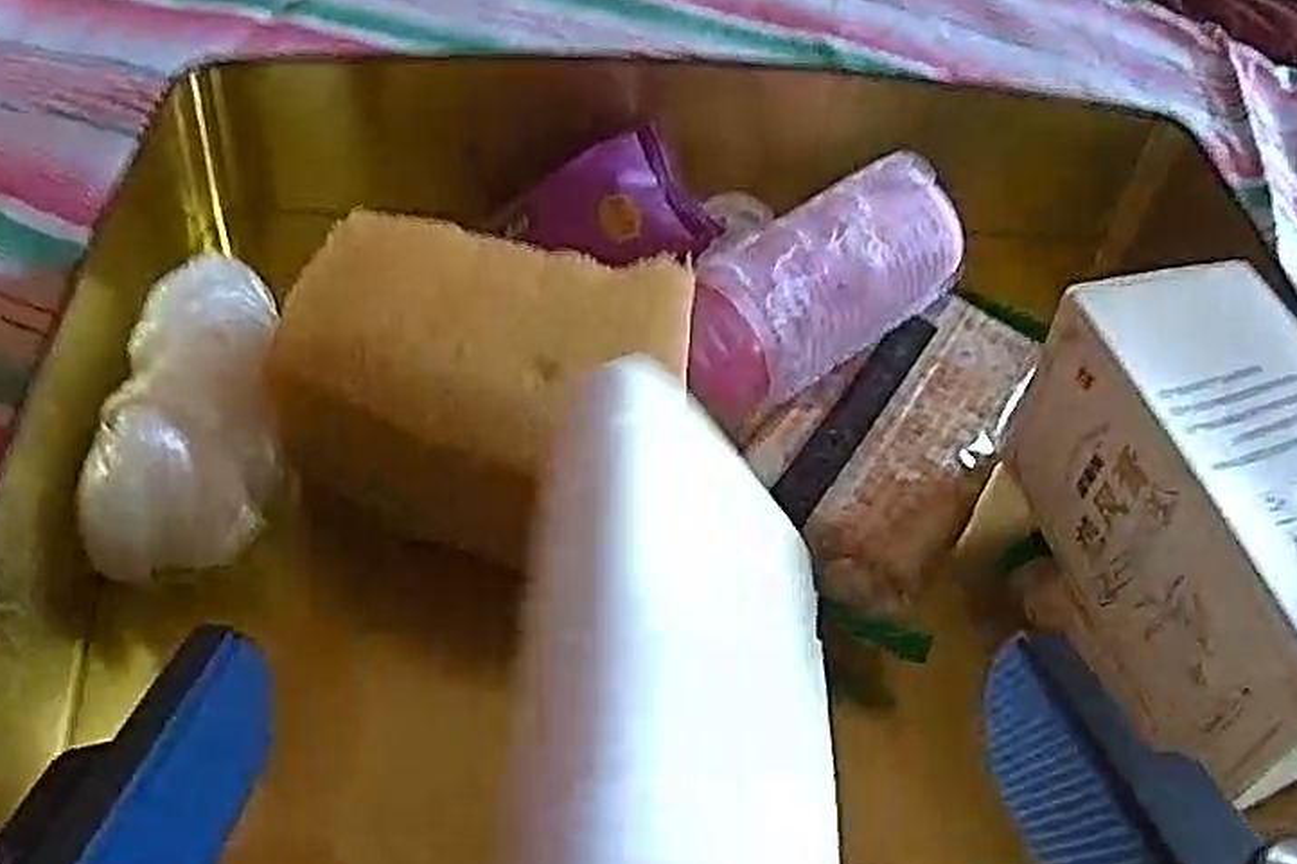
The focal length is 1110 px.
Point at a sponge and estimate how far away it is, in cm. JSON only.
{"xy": [426, 354], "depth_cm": 20.0}
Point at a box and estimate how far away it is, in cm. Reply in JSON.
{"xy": [1263, 566], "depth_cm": 15.5}
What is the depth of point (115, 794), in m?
0.08
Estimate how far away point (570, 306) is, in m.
0.21
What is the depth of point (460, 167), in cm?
28.7
